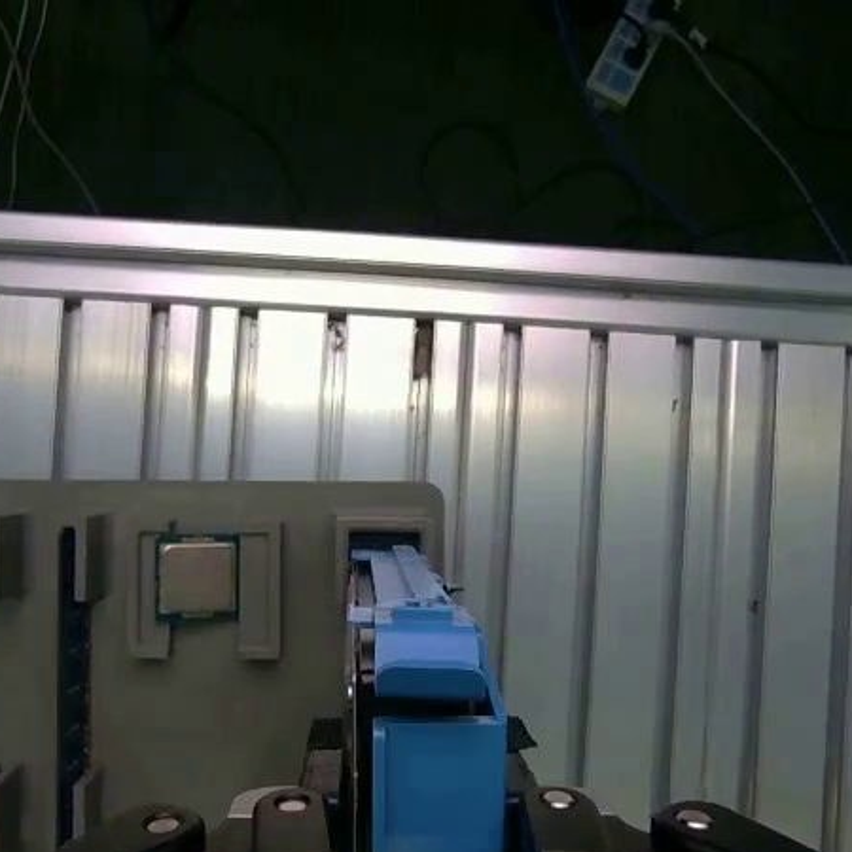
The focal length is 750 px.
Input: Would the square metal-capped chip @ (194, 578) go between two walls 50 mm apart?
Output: Yep
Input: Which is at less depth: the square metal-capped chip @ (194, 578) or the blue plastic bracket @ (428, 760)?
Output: The blue plastic bracket
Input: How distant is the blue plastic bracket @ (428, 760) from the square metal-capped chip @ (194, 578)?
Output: 21.9 cm
